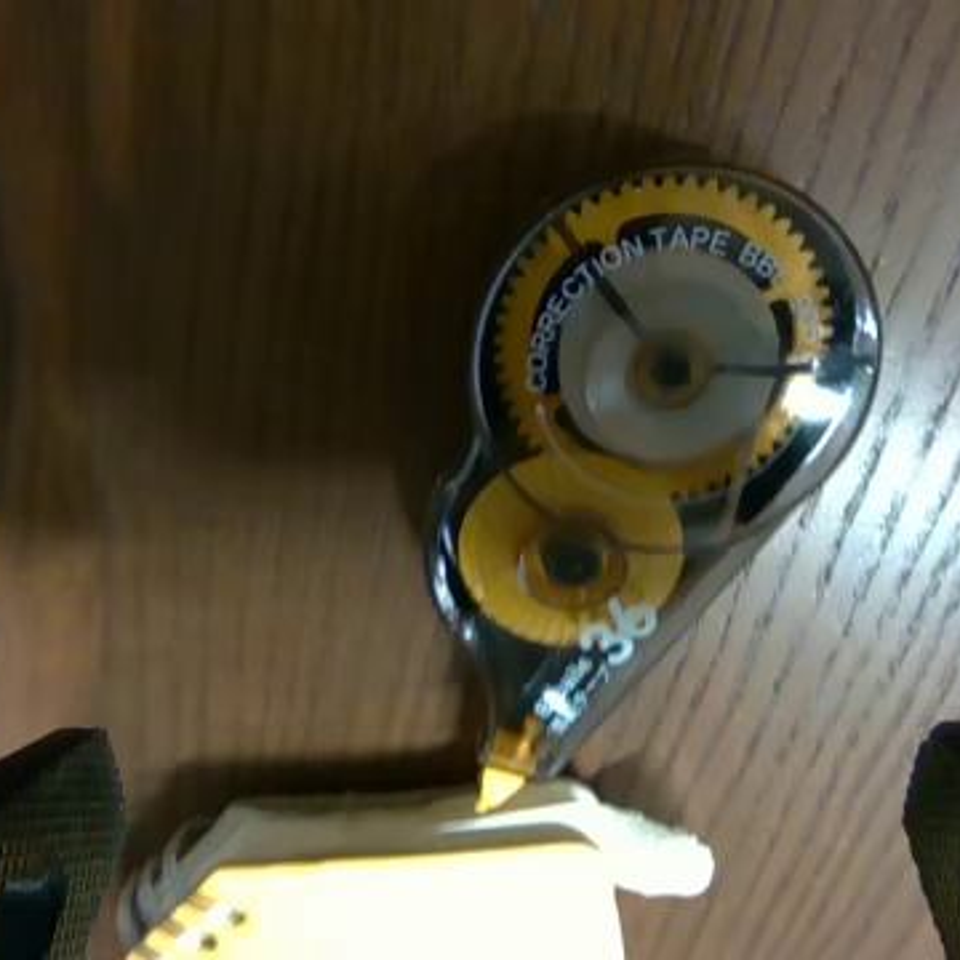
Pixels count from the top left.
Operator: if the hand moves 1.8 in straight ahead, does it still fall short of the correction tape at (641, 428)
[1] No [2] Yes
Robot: [1]
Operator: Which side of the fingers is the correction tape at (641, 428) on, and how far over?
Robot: Right by 16 mm.
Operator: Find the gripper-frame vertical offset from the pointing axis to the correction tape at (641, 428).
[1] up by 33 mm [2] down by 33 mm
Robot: [1]
